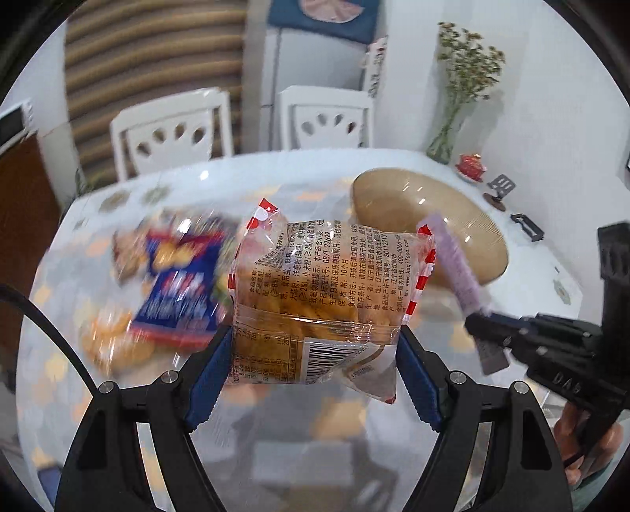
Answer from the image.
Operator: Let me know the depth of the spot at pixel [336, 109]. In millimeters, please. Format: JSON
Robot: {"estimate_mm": 680}
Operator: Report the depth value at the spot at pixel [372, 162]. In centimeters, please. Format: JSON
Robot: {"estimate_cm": 60.4}
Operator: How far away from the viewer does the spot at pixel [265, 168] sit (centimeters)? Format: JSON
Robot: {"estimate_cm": 50.5}
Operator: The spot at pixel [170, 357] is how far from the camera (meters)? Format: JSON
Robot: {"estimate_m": 0.204}
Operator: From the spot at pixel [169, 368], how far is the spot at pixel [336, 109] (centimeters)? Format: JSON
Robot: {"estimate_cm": 81.3}
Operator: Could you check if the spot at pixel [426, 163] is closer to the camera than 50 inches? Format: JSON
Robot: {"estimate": true}
